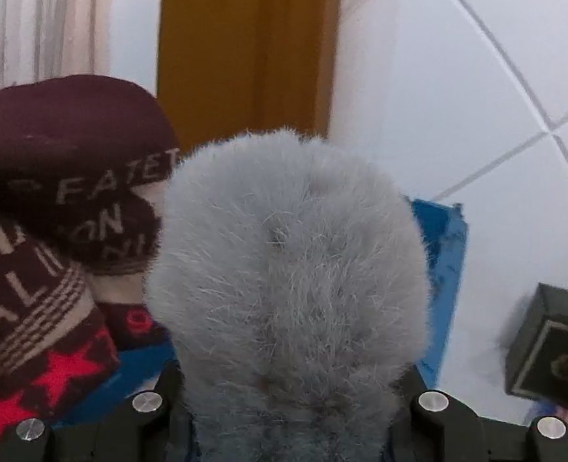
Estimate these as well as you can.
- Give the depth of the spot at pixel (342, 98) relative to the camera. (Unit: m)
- Looks like 0.802 meters.
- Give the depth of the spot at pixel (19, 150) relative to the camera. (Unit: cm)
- I'd estimate 13.0 centimeters.
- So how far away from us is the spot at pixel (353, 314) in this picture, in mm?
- Depth: 74 millimeters.
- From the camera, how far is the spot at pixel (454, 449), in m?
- It's roughly 0.063 meters from the lens.
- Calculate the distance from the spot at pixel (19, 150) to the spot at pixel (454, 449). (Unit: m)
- Roughly 0.167 meters in a straight line.
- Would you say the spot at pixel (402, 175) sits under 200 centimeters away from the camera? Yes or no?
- yes
